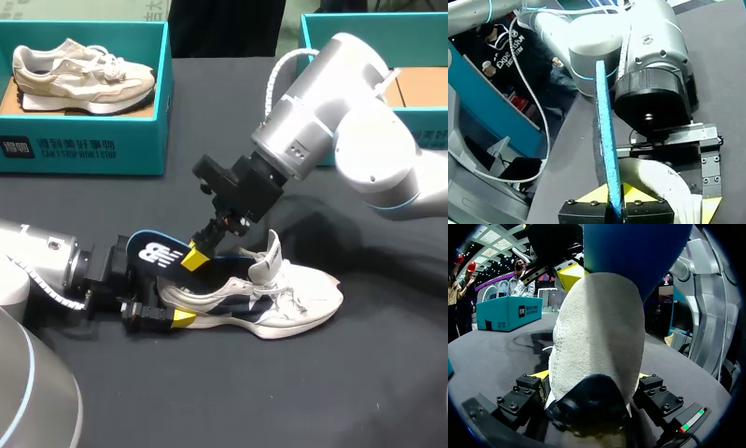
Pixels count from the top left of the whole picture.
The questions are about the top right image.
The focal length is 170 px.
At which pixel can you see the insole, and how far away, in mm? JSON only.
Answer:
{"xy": [606, 140], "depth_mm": 104}

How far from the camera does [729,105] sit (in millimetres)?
204

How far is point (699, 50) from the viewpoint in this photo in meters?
0.35

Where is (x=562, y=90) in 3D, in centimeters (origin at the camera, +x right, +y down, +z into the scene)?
(-30.7, -19.4, 148.4)

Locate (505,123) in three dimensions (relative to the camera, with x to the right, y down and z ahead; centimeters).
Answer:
(-140.6, 15.6, 228.4)

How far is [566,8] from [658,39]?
540.7 centimetres

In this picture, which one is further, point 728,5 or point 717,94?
point 728,5

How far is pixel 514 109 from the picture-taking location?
2.53 metres

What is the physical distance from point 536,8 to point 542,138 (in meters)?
2.48

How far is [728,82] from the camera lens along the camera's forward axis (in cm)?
23.1

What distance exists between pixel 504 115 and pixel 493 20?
2276 millimetres

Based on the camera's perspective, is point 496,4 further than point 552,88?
No

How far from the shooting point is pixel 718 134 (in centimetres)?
19.0

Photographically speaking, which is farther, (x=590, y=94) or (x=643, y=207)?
(x=590, y=94)

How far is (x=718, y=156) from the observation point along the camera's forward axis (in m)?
0.13

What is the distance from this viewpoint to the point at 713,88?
24.7 centimetres

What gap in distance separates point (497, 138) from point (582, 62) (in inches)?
89.30

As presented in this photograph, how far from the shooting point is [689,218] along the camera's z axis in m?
0.10
